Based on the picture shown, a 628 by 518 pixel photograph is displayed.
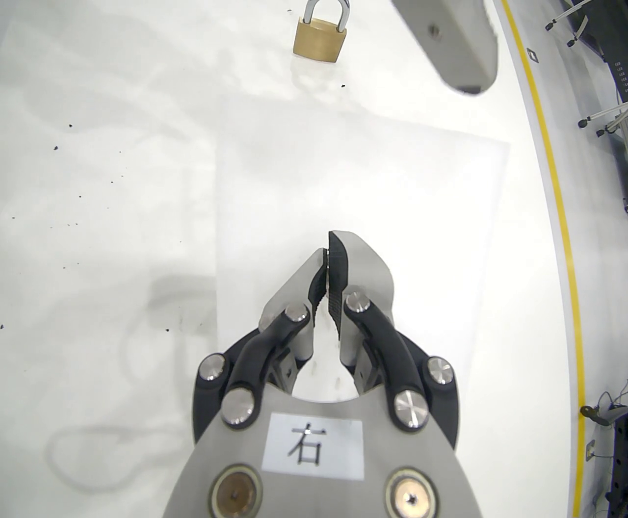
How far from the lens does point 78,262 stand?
15.6 centimetres

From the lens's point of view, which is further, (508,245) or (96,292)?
(508,245)

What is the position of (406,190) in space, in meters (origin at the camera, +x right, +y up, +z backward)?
(0.089, 0.054, -0.238)

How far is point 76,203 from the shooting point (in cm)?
16.2

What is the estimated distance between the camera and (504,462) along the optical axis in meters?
0.222

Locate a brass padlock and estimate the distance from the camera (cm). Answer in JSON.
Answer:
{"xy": [319, 40], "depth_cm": 22.1}

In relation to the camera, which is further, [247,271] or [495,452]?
[495,452]

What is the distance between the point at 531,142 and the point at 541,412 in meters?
0.345

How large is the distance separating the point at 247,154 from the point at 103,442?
24.3 cm

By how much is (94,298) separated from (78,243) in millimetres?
43

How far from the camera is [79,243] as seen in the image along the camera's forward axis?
0.158 metres

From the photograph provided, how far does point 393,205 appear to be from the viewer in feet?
0.759

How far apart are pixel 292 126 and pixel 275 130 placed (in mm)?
16

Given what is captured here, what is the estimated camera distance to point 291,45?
0.230 m

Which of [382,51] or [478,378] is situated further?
[382,51]

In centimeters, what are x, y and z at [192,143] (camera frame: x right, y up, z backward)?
(-10.5, 8.2, -19.1)

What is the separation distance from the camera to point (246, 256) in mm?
187

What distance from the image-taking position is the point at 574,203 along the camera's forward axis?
153.9 cm
